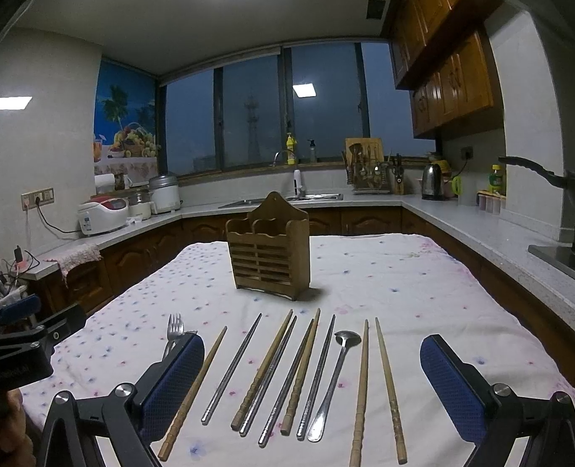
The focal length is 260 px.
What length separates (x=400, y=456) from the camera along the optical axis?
13.3 centimetres

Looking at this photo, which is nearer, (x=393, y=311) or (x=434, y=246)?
(x=393, y=311)

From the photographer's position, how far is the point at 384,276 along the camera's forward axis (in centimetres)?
49.9

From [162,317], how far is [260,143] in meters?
2.050

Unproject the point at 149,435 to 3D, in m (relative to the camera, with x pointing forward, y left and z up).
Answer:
(0.050, 0.043, -0.057)

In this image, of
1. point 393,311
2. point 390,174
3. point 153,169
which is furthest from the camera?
point 153,169

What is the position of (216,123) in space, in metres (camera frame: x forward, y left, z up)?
(2.257, 0.684, 1.054)

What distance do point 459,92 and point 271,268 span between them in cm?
125.8

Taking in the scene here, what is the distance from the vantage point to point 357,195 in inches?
71.12

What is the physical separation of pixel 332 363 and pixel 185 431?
0.605 feet

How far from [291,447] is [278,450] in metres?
0.012

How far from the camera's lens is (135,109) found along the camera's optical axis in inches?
77.01

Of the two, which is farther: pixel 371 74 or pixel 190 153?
pixel 190 153

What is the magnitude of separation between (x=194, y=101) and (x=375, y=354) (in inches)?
105.74

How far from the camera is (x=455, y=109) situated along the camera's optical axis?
3.325 ft

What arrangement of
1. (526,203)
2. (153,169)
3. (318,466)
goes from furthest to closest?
(153,169) > (526,203) > (318,466)

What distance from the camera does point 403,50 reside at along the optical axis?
53.70 inches

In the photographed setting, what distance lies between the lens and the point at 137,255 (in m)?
1.274

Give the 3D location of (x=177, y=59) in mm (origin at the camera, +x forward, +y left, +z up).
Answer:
(1929, 1101, 1705)

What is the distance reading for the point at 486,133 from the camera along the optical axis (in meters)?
1.133

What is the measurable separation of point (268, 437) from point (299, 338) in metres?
0.163

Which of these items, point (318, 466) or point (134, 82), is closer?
point (318, 466)

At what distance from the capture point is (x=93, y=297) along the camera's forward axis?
929mm
